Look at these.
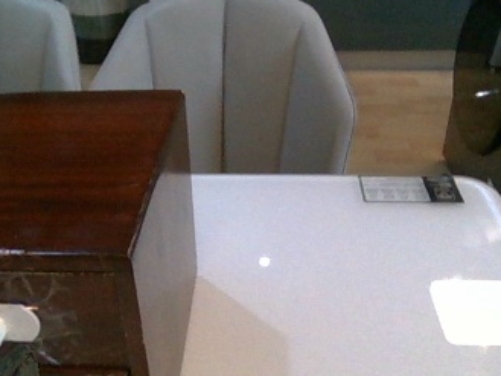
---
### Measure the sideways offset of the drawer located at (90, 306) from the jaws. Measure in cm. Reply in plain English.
I'd say 10 centimeters left.

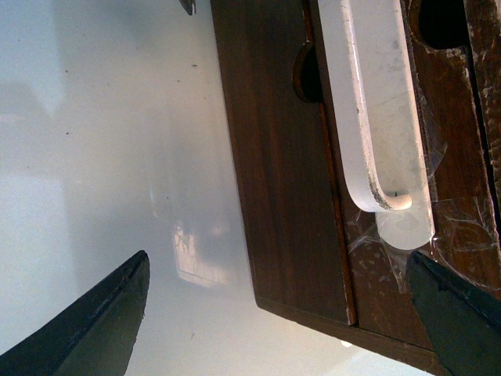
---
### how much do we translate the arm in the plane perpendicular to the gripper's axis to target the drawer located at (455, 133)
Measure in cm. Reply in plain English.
Correction is 8 centimeters right and 2 centimeters up.

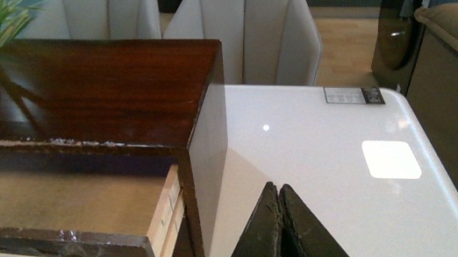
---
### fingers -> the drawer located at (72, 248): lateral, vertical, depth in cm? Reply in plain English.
15 centimeters left, 16 centimeters down and 11 centimeters forward to get there.

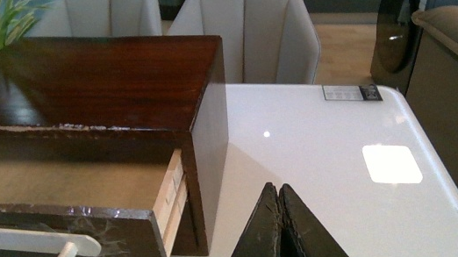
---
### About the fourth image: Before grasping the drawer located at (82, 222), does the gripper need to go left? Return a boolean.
true

